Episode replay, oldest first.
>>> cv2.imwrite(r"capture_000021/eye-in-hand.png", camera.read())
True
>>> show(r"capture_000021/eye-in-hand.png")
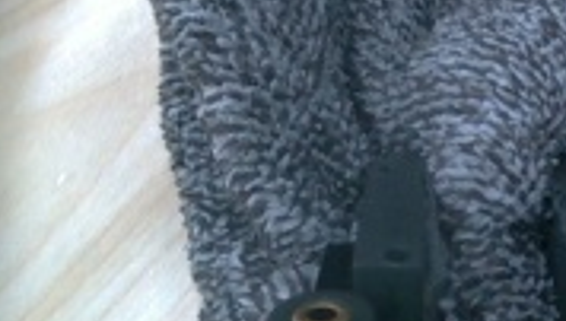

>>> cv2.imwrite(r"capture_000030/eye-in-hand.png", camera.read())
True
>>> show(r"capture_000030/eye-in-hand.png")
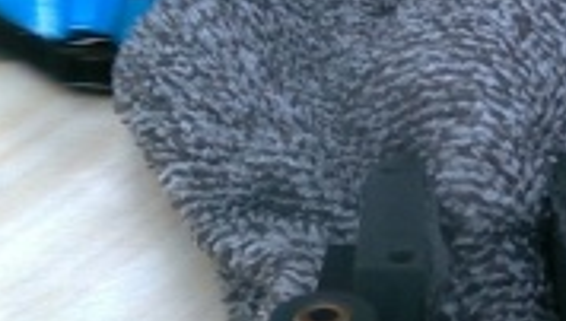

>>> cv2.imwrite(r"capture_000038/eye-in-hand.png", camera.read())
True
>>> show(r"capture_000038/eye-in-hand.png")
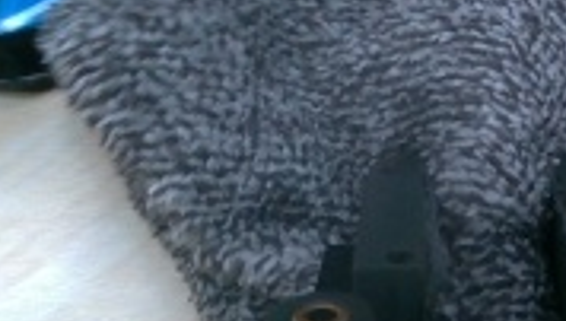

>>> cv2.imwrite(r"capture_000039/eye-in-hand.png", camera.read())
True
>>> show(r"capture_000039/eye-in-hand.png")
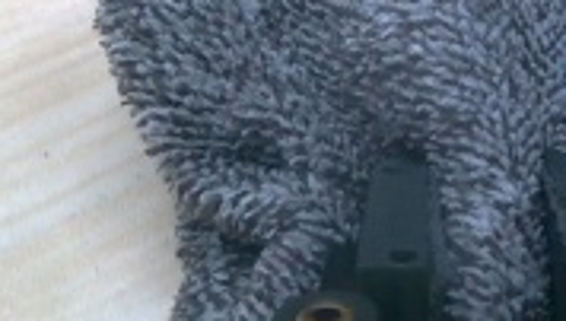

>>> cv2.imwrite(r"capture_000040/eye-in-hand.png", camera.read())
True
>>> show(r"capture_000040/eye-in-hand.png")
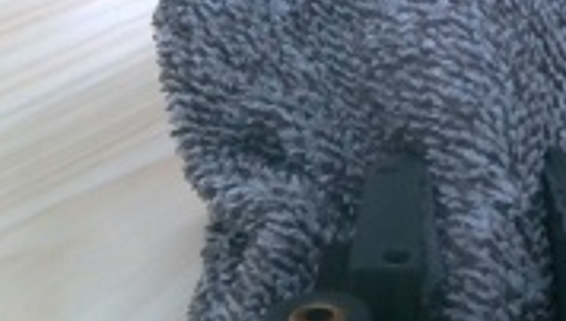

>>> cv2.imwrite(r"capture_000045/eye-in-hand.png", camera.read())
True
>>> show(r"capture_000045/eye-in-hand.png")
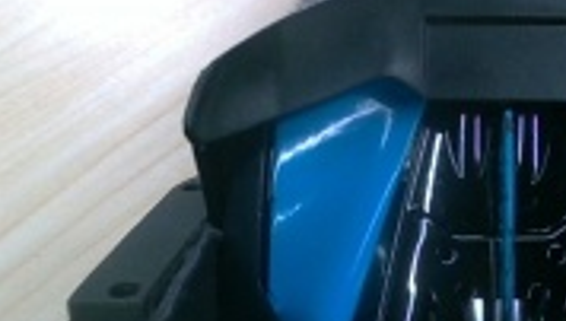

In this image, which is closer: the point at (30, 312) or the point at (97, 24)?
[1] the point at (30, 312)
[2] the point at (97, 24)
[1]
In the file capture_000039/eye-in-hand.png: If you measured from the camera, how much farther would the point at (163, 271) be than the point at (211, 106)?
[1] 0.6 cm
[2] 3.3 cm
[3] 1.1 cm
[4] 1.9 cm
[2]
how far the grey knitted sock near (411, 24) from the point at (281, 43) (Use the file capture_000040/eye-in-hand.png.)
1.9 cm.
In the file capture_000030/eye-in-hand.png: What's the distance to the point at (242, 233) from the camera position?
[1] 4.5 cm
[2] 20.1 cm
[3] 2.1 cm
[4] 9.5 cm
[4]
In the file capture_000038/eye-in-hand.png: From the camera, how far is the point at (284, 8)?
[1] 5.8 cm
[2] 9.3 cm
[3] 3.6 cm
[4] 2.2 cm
[2]
